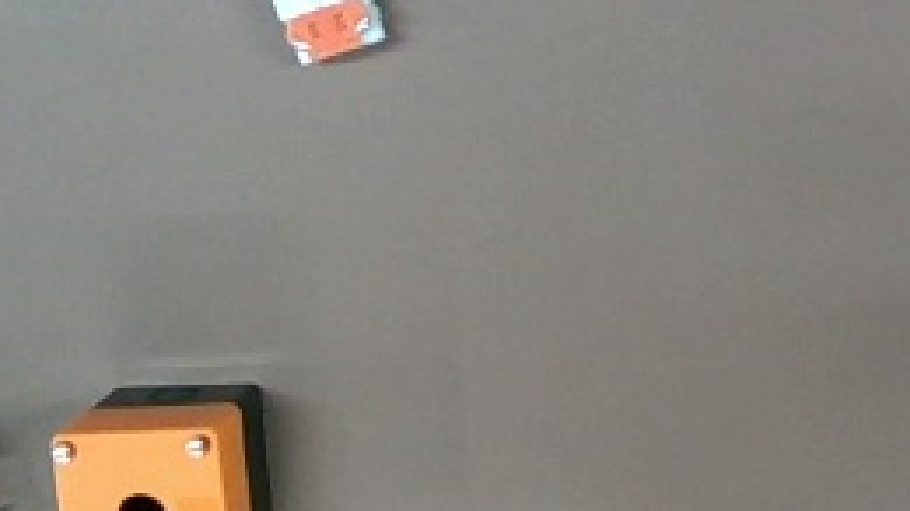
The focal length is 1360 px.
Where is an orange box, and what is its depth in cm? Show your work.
Pixel: (166, 467)
Endpoints: (57, 502), (266, 489)
Span in pixels = sqrt((266 - 57)^2 + (502 - 489)^2) = 209 px
Actual span: about 8.7 cm
Distance from the camera = focal length * actual span / span in pixels = 1360 * 8.7 / 209 = 56.6 cm
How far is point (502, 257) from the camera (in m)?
0.617
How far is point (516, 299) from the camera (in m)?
0.620
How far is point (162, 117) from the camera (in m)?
0.606
